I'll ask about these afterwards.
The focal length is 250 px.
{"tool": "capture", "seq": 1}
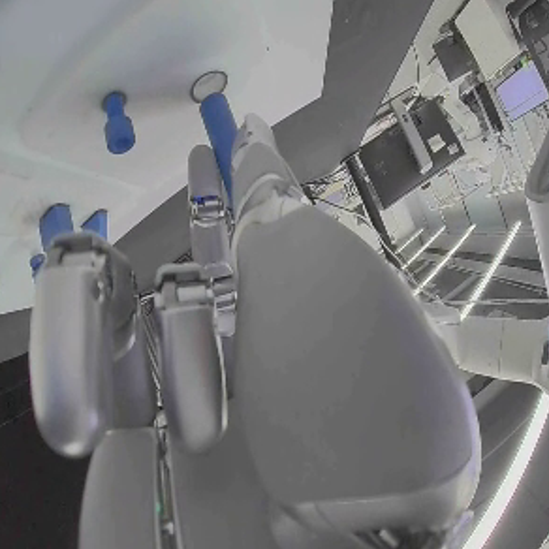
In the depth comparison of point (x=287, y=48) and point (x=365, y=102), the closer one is point (x=287, y=48).
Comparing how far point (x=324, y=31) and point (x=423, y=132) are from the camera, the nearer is point (x=324, y=31).
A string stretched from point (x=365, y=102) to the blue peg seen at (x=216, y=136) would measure 255 mm.
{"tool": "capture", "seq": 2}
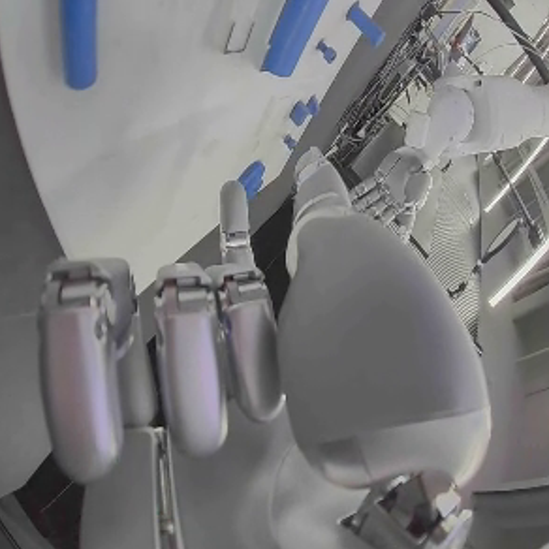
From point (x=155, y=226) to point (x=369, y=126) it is 795 mm.
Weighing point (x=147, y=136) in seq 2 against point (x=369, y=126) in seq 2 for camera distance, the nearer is point (x=147, y=136) in seq 2.
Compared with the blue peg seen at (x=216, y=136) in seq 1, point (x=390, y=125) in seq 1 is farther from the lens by 1008 mm.
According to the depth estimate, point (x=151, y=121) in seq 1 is 121 mm from the camera.
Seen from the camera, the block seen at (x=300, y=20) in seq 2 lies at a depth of 129 mm.
